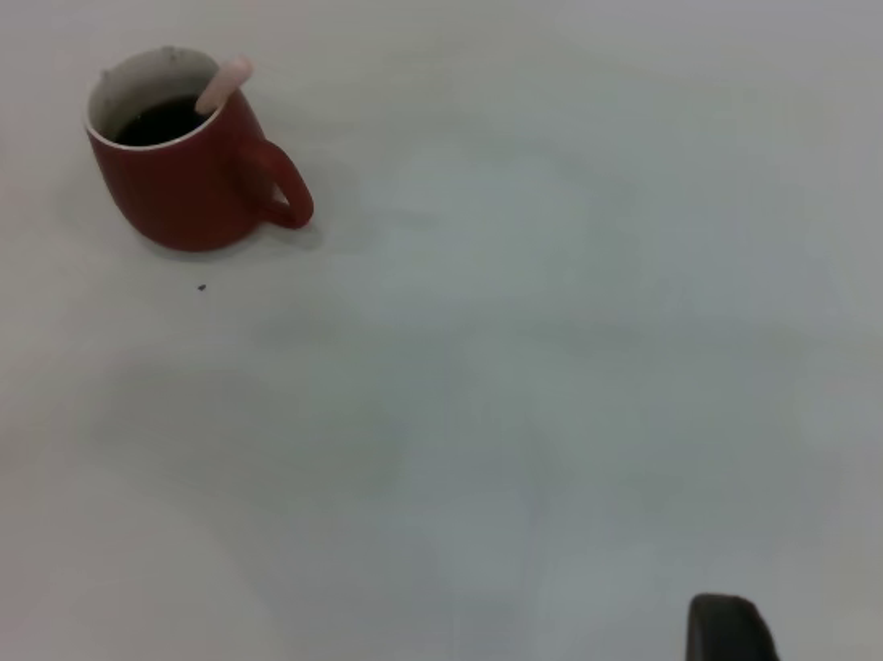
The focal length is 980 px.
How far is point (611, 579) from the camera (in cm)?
43.5
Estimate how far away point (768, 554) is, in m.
0.440
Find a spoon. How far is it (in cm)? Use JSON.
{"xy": [234, 73], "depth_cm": 47.6}
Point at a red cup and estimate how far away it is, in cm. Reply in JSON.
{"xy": [195, 192], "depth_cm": 48.4}
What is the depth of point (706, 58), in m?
0.592
